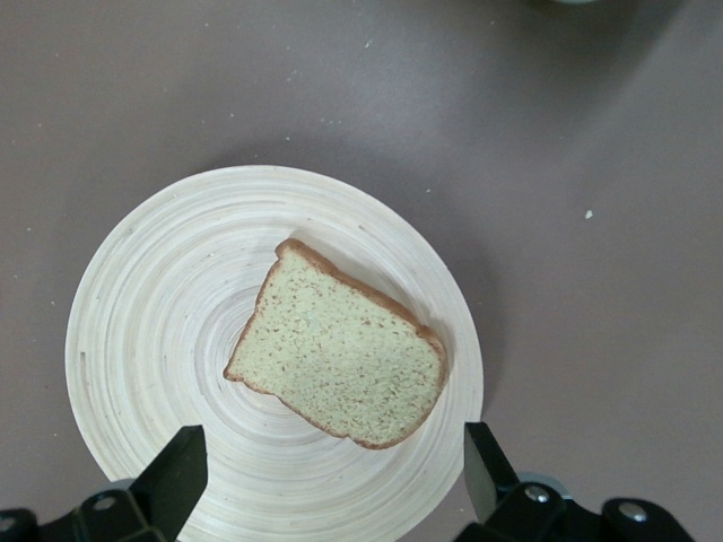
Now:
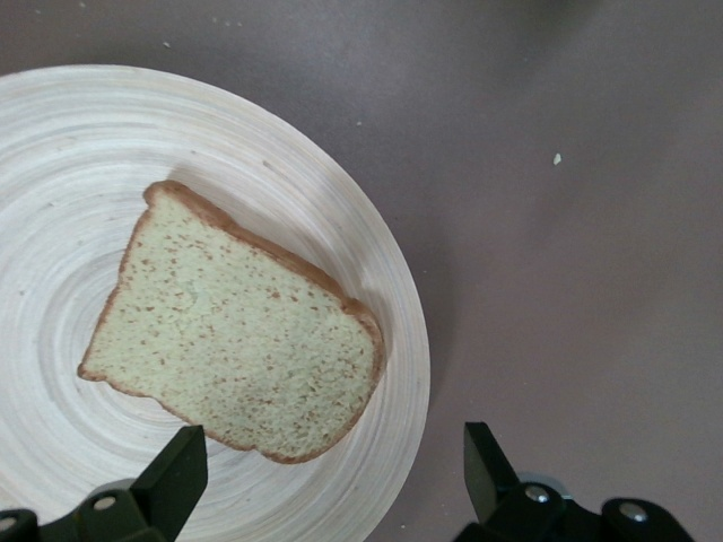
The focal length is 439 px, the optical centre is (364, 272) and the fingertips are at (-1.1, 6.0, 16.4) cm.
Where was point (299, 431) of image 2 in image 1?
[382, 425]
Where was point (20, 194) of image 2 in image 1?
[191, 249]
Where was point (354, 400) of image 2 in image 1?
[425, 402]
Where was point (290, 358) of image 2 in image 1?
[377, 369]
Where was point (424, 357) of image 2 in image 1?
[478, 371]
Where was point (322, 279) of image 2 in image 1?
[401, 311]
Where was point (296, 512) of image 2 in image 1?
[377, 488]
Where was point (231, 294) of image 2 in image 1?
[334, 321]
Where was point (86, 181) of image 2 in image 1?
[234, 239]
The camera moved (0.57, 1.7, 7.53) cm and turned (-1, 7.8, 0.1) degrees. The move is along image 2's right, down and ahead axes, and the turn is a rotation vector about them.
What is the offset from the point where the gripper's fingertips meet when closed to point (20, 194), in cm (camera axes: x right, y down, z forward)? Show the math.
Match in image 1: (191, 249)
Lens distortion: small
With the camera's turn undone = (191, 249) rotated by (1, -7.8, -0.1) degrees = (117, 240)
Shift in x = 117 - 20 = 97 px
Pixels from centre = 117 - 364 = -247 px
Depth = (focal length · move right - pixels from centre · move ahead) / shift = (439 · 0.57 - (-247) · 7.53) / 97 = (250.23 - (-1859.91)) / 97 = 2110.14 / 97 = 21.8 cm
Right of the camera ≈ -17.3 cm
Down from the camera ≈ -3.9 cm
From the fingertips = (right, down, depth) - fingertips = (-17.3, -3.9, 21.8) - (-1.1, 6.0, 16.4) = (-16.2, -9.9, 5.4) cm
Is that point where the fingertips would close? no
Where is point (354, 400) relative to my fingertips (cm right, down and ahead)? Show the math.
Match in image 1: (425, 402)
Lens distortion: small
With the camera's turn undone = (425, 402) rotated by (1, -7.8, -0.1) degrees = (365, 392)
Shift in x = 365 - 354 = 11 px
Pixels from centre = 365 - 364 = 1 px
Depth = (focal length · move right - pixels from centre · move ahead) / shift = (439 · 0.57 - 1 · 7.53) / 11 = (250.23 - 7.53) / 11 = 242.7 / 11 = 22.1 cm
Right of the camera = (x - centre x) · depth / focal length = (354 - 364) · 22.1 / 439 = -0.5 cm
Down from the camera = (y - centre y) · depth / focal length = (400 - 272) · 22.1 / 439 = 6.4 cm
From the fingertips = (right, down, depth) - fingertips = (-0.5, 6.4, 22.1) - (-1.1, 6.0, 16.4) = (0.6, 0.4, 5.7) cm
Is that point where the fingertips would close? no
